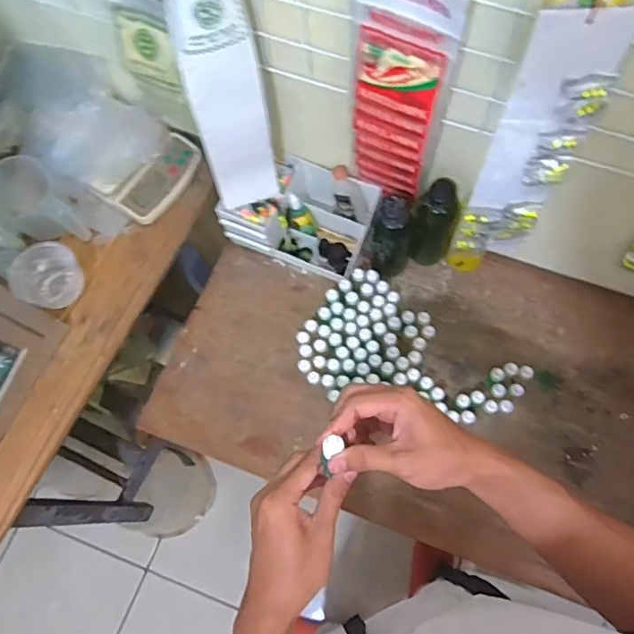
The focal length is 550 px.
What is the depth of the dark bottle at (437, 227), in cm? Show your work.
Opposite edges: (448, 178), (419, 265)
True span: about 14.7 cm
Apparent span = sqrt((448 - 419)^2 + (265 - 178)^2) = 92 px
Depth = focal length * true span / apparent span = 550 * 14.7 / 92 = 87.9 cm
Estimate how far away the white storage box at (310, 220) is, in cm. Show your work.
Opposite edges: (216, 207), (359, 260)
True span: about 25.7 cm
Apparent span = sqrt((359 - 216)^2 + (260 - 207)^2) = 153 px
Depth = focal length * true span / apparent span = 550 * 25.7 / 153 = 92.4 cm
